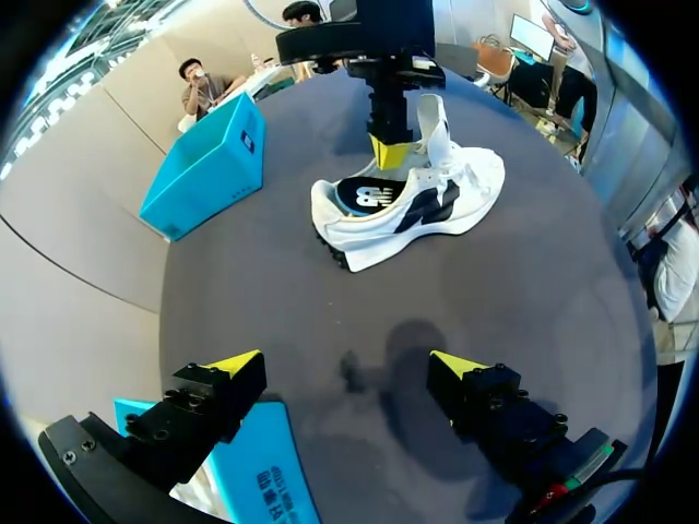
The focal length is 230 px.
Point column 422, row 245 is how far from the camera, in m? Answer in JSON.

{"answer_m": 0.298}

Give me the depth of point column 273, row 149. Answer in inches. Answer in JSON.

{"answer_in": 20.1}

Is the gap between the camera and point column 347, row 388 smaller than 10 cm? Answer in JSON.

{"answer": false}

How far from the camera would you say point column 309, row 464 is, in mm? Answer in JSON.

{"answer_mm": 217}

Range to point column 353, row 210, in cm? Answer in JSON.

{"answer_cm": 24.4}

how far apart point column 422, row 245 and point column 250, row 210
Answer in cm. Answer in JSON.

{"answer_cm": 33.8}

